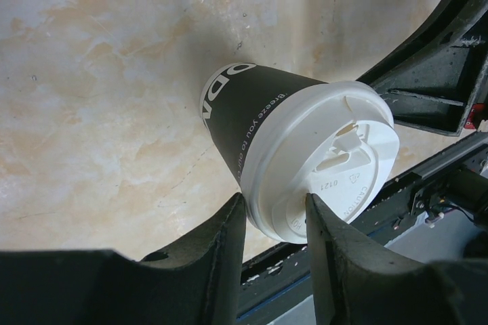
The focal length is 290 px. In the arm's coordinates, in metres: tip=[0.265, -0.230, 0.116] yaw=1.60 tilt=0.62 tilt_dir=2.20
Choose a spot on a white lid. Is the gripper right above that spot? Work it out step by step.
White lid: pixel (323, 152)
Going straight down, the gripper lands at: (275, 200)
Gap right in the picture ≈ 0.012 m
Gap up in the picture ≈ 0.034 m
Picture right, in the arm's axes = (cos(yaw), sin(yaw)) = (cos(1.60), sin(1.60)) = (-0.029, 1.000)
Picture up, in the arm's axes = (-sin(yaw), cos(yaw)) = (-1.000, -0.029)
Move = gap right × picture right + gap up × picture up = 0.012 × (-0.029, 1.000) + 0.034 × (-1.000, -0.029) = (-0.034, 0.011) m
Goal = tip + move = (0.265, -0.230) + (-0.034, 0.011) = (0.231, -0.219) m
Length of the move = √((-0.034)² + 0.011²) = 0.036 m
Lined up (within 0.02 m)? 0.036 ≥ 0.02, so no
